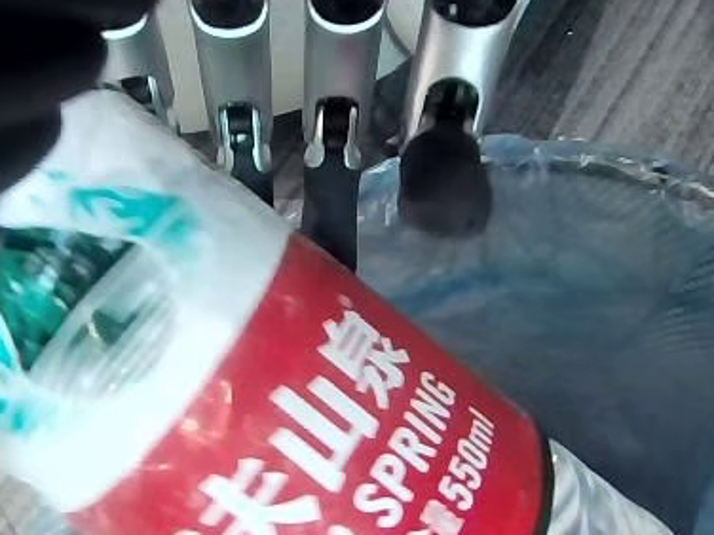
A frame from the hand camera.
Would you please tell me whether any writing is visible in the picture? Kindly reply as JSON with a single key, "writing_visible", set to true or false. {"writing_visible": true}
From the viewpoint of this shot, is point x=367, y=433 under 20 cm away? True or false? true
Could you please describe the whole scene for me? A robotic hand with silver and black fingers is close to a plastic bottle with a red, white and green label bearing white Chinese characters. Behind it is what looks like a container lined with a translucent bluish plastic bag, next to a grey, wood-grained surface.
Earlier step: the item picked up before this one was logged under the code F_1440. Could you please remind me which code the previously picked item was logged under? It was logged under the code F_1440.
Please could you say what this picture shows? The picture shows a labelled plastic drink bottle close to the camera, with silver and black robotic fingers and a bluish plastic liner behind it.
